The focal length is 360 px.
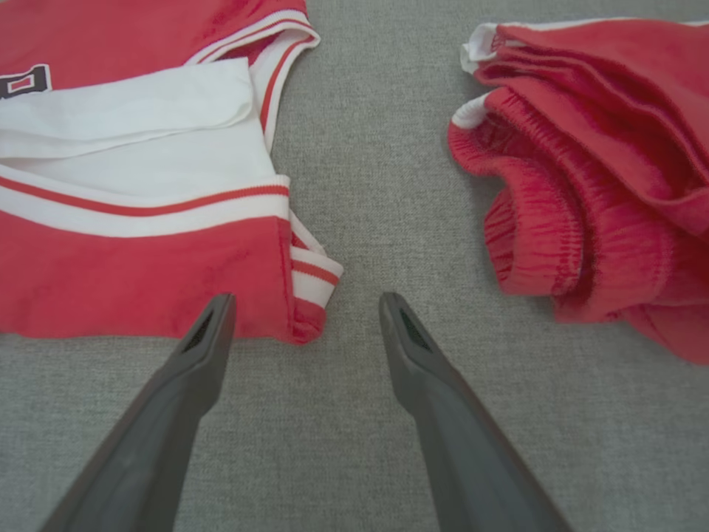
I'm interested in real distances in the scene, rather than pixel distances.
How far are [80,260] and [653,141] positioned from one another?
17.6cm

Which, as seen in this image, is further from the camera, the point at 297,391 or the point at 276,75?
the point at 276,75

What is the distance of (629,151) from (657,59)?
0.230 ft

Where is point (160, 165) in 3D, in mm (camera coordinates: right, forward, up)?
(-74, 131, 39)

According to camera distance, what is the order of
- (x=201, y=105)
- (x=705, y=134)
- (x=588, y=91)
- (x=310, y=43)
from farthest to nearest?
(x=310, y=43) > (x=201, y=105) > (x=588, y=91) > (x=705, y=134)

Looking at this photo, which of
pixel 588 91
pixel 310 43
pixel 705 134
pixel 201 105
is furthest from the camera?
pixel 310 43

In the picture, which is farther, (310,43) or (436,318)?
(310,43)

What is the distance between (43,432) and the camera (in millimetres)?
113

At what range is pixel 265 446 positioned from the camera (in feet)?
0.380

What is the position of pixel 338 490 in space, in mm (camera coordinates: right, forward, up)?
(-5, 114, -72)

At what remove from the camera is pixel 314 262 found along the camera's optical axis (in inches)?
4.61

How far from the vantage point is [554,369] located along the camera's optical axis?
128 mm

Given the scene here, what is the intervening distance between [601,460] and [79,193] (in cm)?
20.1

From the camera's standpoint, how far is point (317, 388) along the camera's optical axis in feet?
0.401

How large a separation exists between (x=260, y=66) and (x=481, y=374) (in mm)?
164

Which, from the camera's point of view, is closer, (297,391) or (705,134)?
(705,134)

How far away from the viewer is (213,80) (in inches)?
5.67

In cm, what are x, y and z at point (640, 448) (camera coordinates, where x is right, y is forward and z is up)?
(9.3, 12.3, -5.9)

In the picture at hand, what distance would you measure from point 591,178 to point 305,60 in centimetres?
13.9

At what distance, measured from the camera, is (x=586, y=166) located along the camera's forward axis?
102 mm

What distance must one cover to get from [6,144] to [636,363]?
24.7 centimetres

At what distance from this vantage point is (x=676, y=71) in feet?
0.436

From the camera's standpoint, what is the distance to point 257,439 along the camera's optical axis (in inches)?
4.58
